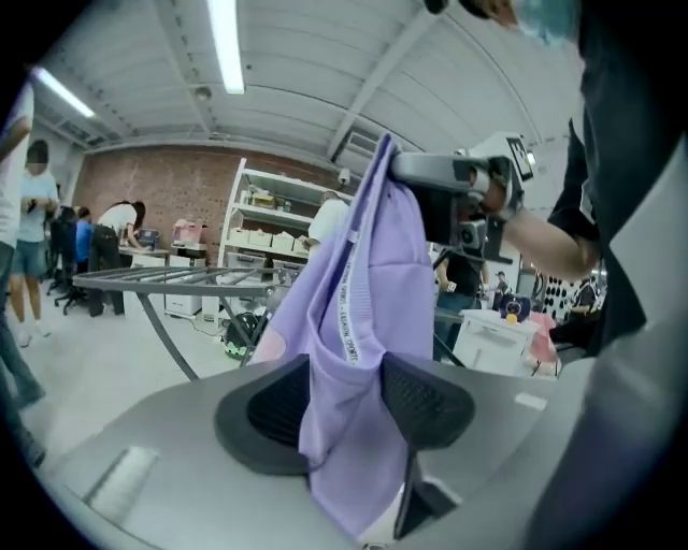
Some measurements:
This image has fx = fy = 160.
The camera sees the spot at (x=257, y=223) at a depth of 2.14 m.
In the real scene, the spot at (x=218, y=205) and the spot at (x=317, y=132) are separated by 1.82 m, point to point.
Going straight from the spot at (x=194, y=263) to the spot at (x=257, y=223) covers 1.01 m.
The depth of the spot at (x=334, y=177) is 2.52 m.
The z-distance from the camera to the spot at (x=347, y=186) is 2.59 m.
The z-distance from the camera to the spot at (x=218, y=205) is 1.94 m.
